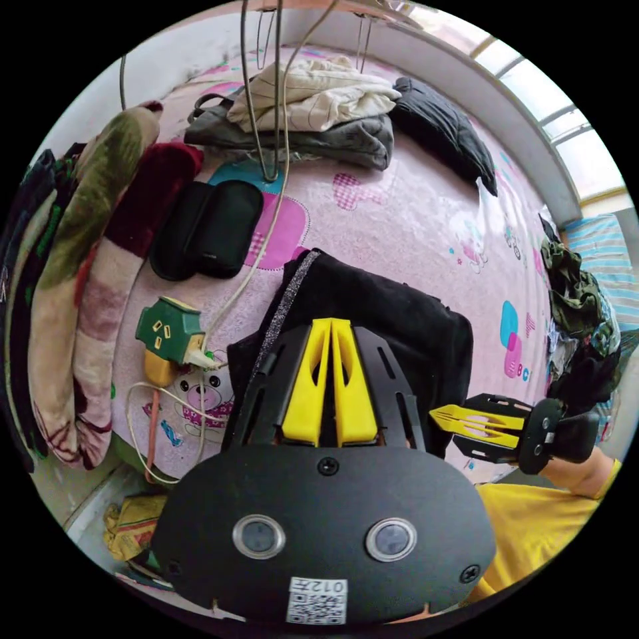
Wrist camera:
Give the depth of the point at [182, 235] relative to the camera. No need to be exact.
204 mm.

What's the depth of the point at [279, 321] in this frame? No need to be exact.
153 mm.

Which sits in front relative to the camera, the point at [176, 303] or the point at [226, 314]?
The point at [176, 303].

What is the true 3D distance from the point at [490, 343] to the point at [182, 235]? No need to be exact.
654 mm.

Work out how far the point at [190, 458] is from the camera's viewpoint. No need to be exact.
209 mm.

Camera distance of the point at [490, 343]? No need to be exact.
349 mm.

Is the camera more than 500 mm away from the point at [193, 347]? Answer yes or no.
No.

